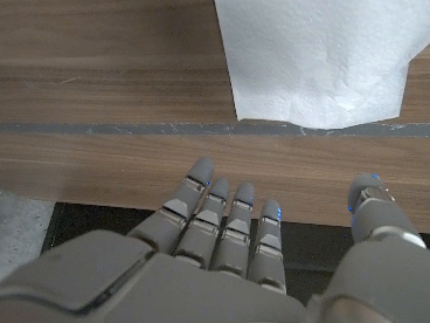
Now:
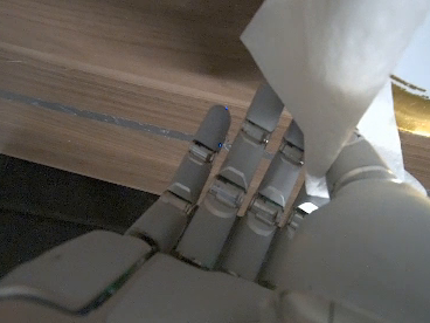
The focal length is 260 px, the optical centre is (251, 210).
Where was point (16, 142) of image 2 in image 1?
[71, 184]
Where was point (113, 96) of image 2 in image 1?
[173, 95]
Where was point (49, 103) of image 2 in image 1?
[103, 126]
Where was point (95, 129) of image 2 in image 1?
[149, 147]
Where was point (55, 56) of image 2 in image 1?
[110, 58]
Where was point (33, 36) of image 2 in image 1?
[87, 37]
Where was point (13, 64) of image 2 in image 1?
[67, 85]
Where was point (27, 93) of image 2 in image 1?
[81, 119]
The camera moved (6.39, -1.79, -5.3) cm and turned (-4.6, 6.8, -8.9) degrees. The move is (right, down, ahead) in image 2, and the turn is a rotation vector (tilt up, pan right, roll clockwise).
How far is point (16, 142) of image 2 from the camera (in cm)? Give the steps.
In image 1: (71, 184)
Lens distortion: small, but non-square pixels can throw off triangulation
Depth ≈ 48.0 cm
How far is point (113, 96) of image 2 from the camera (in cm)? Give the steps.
In image 1: (173, 95)
Lens distortion: small, but non-square pixels can throw off triangulation
Depth ≈ 27.8 cm
